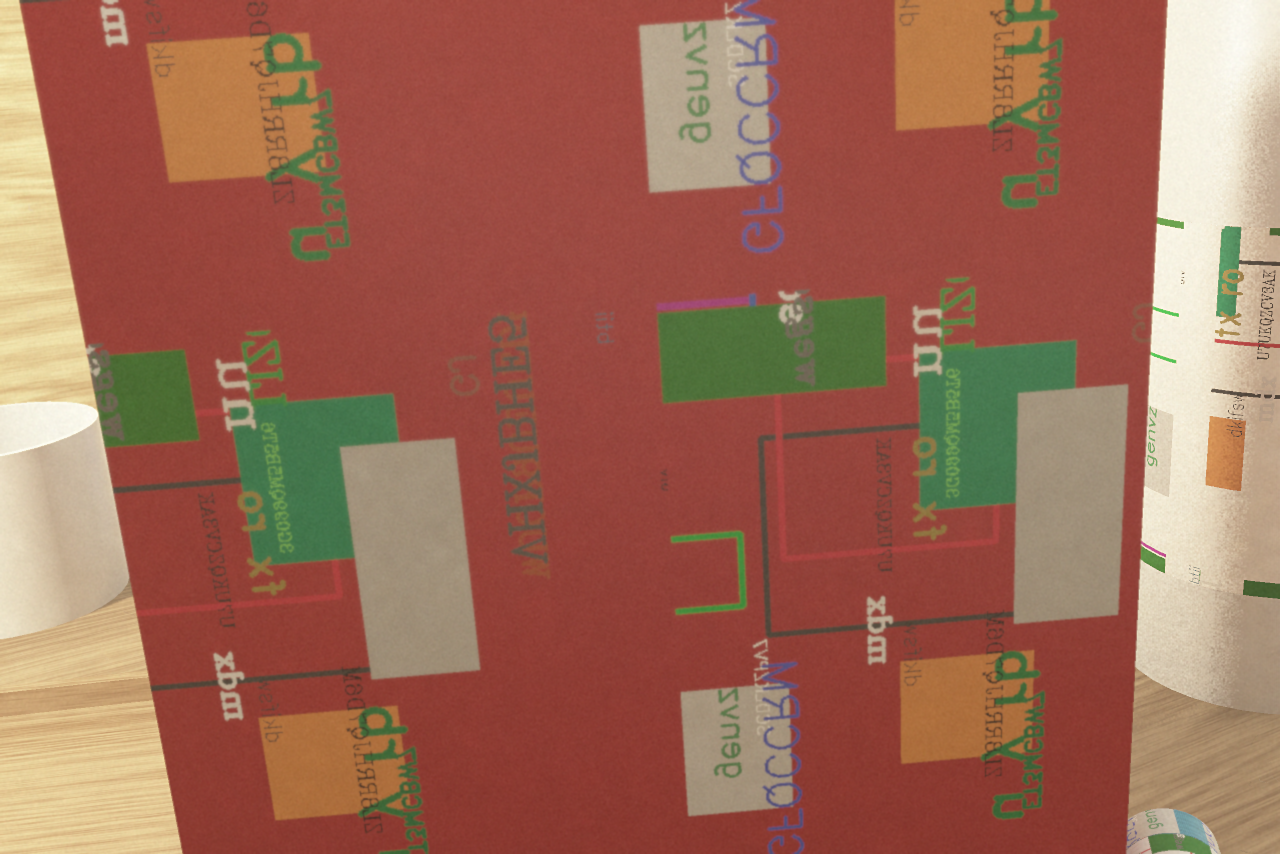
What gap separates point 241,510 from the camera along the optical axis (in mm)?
257

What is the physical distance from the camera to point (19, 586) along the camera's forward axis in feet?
1.773

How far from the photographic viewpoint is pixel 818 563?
0.880 ft

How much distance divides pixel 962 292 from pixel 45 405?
1.570 feet

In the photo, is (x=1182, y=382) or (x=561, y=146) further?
(x=1182, y=382)

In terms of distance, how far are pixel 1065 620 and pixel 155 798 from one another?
0.286 metres

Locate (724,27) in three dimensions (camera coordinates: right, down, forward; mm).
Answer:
(15, -71, 237)

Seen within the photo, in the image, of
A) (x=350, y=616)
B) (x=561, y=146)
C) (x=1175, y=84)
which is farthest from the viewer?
(x=1175, y=84)

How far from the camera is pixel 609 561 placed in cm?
26.5

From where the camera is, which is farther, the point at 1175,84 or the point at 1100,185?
the point at 1175,84

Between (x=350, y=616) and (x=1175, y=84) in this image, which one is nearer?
(x=350, y=616)

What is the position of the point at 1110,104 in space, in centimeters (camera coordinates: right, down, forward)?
(8.6, -5.9, 24.5)

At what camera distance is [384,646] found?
0.268 metres

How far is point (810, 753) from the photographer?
0.281 meters

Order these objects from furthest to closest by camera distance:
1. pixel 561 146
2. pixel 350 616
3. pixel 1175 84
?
pixel 1175 84 → pixel 350 616 → pixel 561 146

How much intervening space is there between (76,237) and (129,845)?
0.728ft

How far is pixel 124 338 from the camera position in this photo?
24.7 cm

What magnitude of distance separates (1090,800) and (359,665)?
15.8 centimetres

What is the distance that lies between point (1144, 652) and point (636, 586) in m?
0.257

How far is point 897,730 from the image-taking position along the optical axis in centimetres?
28.0

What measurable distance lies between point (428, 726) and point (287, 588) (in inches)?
1.60

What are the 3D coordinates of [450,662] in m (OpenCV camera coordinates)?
(-0.038, 0.047, 0.269)

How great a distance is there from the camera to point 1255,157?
1.250 feet
